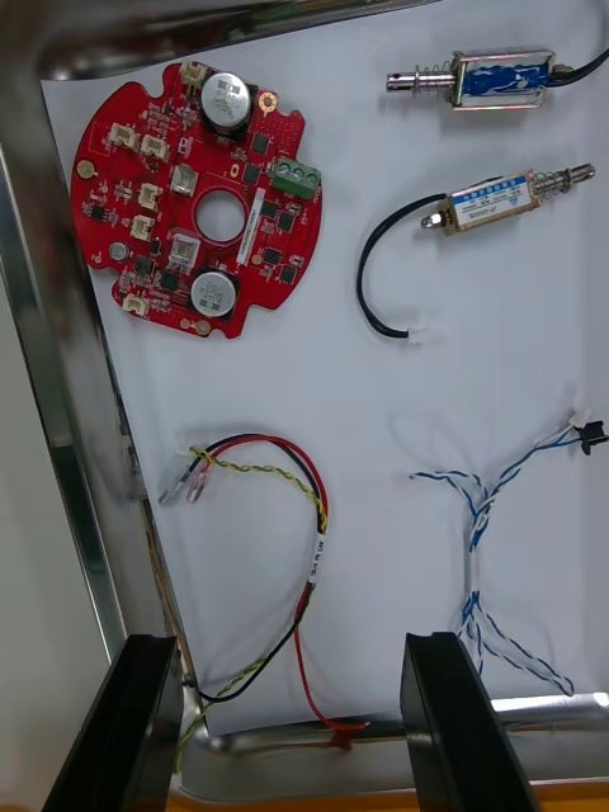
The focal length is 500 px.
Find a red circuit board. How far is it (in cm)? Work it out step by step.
Position in the image: (198, 203)
Edge pixels: (154, 324), (237, 75)
Apparent size = √((237 - 154)² + (324 - 75)²) = 262 px
Real size ≈ 9.0 cm
Distance = focal length × real size / apparent size = 500 × 9.0 / 262 = 17.2 cm
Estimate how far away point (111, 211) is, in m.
0.182
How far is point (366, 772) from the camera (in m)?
0.230
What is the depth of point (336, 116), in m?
0.180
